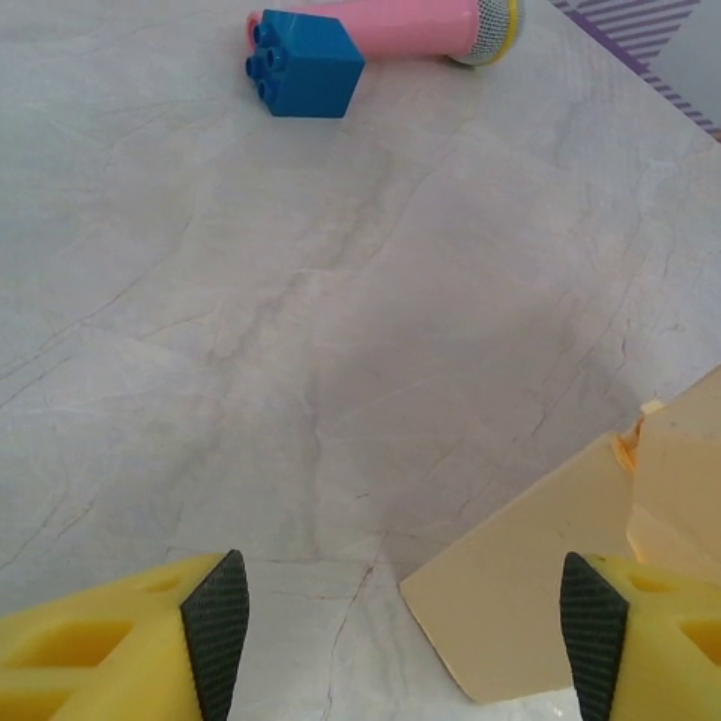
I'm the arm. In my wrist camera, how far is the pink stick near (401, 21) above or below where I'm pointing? 99 millimeters up
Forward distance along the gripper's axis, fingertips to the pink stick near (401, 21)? roughly 292 millimeters
